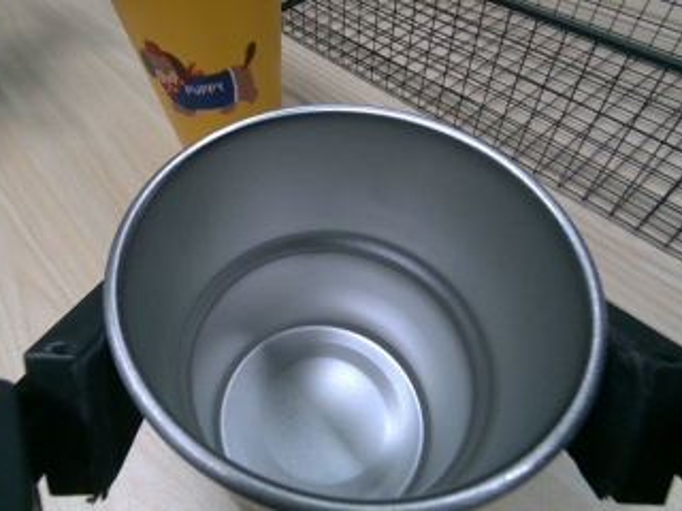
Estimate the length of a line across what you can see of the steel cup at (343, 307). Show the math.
True size ≈ 7.4 cm
Edge pixels: (105, 307), (604, 307)
Size in the image = 604 - 105 = 499 px
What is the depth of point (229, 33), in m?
0.19
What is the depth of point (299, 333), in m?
0.13
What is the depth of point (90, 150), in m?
0.29
